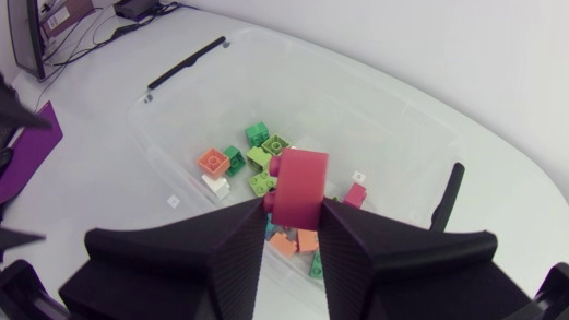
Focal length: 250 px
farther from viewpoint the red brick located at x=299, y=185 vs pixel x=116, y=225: Pixel x=116, y=225
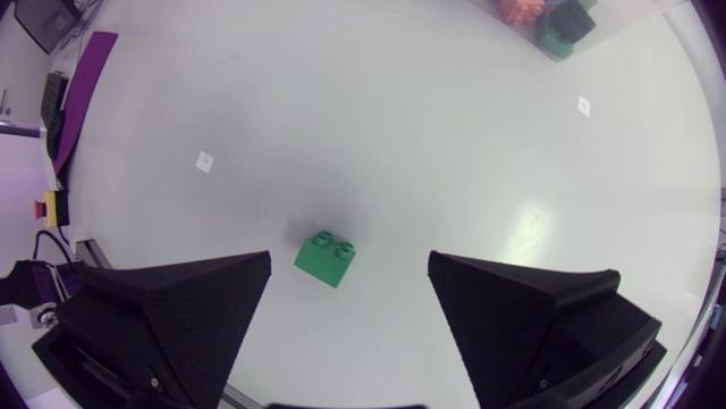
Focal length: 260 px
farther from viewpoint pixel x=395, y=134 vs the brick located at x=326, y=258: Pixel x=395, y=134
